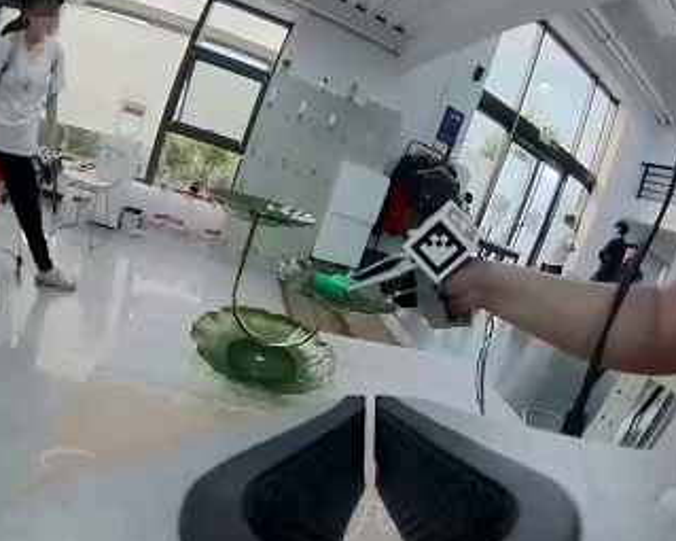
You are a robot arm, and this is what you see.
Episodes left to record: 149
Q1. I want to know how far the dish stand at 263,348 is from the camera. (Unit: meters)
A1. 0.58 m

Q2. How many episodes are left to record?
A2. There are 149 episodes left to record.

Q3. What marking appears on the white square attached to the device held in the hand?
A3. It bears a black-and-white, pixelated square marker pattern.

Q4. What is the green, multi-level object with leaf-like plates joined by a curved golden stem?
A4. A tiered serving stand.

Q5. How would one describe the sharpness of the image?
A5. The image is rather soft and blurry, with little fine detail.

